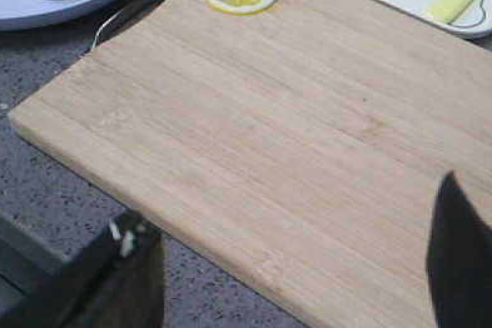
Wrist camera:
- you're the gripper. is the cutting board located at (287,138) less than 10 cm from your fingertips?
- no
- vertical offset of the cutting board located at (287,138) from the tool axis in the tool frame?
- down 9.2 cm
